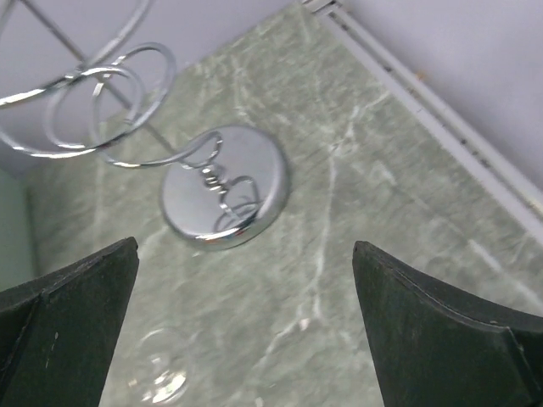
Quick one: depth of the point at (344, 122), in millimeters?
It's about 400 mm away.

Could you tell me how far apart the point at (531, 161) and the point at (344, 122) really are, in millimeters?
176 mm

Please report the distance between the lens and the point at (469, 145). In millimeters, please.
I'd say 353 mm.

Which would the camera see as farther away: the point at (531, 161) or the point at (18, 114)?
the point at (18, 114)

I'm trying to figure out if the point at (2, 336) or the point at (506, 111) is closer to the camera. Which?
The point at (2, 336).

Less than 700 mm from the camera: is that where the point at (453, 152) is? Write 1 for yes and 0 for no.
1

